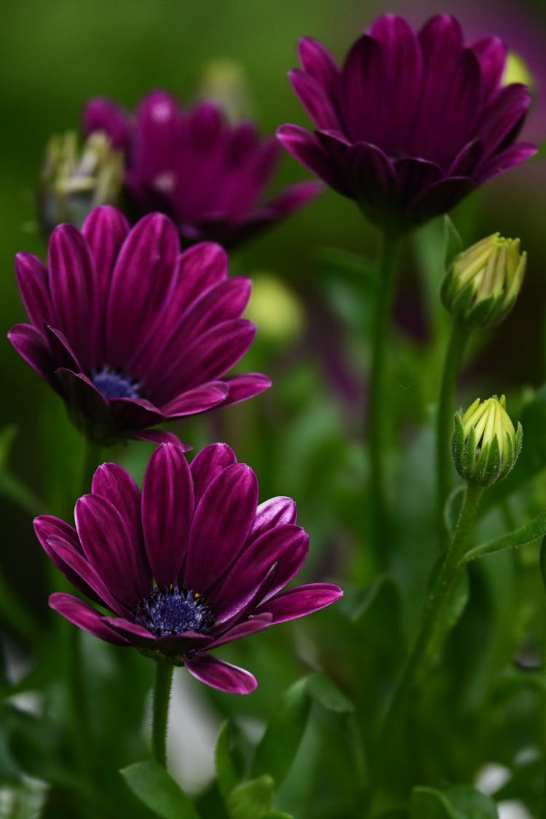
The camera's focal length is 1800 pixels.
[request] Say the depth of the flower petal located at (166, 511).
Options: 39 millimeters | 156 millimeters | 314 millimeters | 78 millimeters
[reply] 314 millimeters
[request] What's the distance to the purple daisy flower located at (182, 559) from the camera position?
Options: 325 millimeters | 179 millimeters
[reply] 325 millimeters
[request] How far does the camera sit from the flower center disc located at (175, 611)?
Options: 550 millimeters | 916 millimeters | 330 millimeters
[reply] 330 millimeters
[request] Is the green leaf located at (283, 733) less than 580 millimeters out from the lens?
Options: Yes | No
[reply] Yes
